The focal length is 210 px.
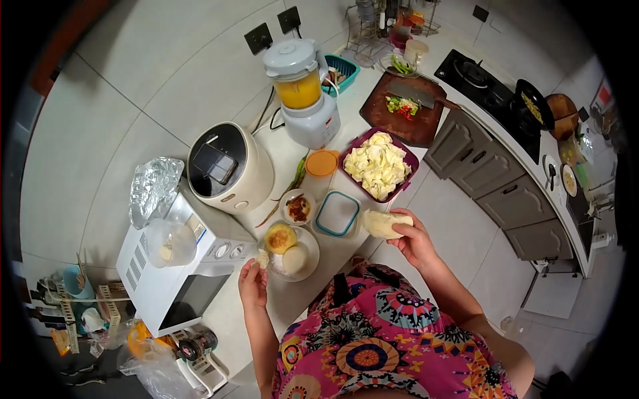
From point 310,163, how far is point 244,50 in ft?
1.44

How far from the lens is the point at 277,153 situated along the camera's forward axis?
733mm

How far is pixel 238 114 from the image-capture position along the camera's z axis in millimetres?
633

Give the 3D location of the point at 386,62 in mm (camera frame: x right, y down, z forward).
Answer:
(317, -640, 767)

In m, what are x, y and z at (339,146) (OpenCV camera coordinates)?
(0.074, -0.187, 0.704)

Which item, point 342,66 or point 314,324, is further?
point 342,66

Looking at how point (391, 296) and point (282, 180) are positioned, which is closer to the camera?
point (391, 296)

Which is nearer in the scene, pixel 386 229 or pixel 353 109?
pixel 386 229

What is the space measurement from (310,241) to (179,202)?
0.40 metres

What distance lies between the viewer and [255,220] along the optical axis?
0.68 metres

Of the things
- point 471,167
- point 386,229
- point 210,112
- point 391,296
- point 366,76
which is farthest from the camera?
point 471,167

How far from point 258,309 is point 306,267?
0.792 ft

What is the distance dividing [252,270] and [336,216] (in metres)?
0.29

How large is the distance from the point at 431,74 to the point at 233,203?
1018mm

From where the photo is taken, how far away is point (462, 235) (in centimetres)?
125.5

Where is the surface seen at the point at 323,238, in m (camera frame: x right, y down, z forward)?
(0.016, 0.123, 0.637)

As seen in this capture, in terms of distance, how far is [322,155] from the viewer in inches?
26.59

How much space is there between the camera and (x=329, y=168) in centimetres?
66.5

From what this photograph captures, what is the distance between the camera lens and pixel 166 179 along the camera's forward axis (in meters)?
0.47

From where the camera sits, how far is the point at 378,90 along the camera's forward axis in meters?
0.74

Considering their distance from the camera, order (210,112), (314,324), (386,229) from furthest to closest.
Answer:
(210,112), (386,229), (314,324)

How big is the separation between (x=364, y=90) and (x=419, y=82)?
279 mm

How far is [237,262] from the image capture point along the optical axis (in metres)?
0.60
